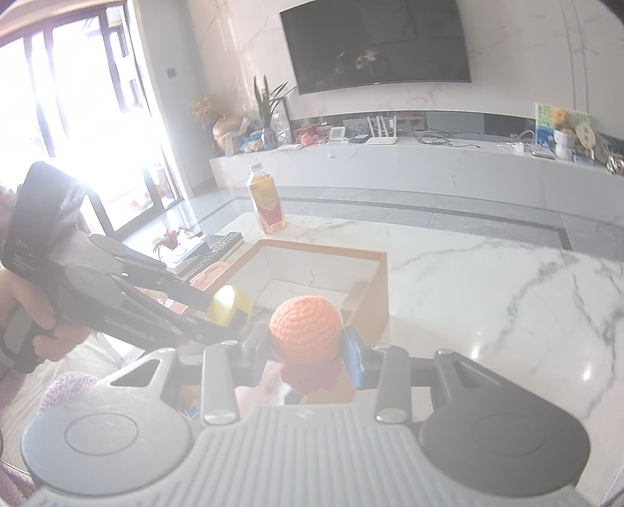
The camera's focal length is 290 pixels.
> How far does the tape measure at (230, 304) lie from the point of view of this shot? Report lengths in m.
0.24
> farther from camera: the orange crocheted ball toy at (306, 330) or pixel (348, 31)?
pixel (348, 31)
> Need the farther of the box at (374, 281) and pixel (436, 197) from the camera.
pixel (436, 197)
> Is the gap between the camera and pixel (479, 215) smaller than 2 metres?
yes
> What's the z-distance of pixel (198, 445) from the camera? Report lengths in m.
0.04
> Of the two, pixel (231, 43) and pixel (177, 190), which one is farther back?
pixel (177, 190)
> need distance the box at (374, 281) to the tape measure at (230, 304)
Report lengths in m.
0.18
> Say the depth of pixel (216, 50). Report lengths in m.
2.07
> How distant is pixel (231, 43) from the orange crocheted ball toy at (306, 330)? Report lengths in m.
2.75
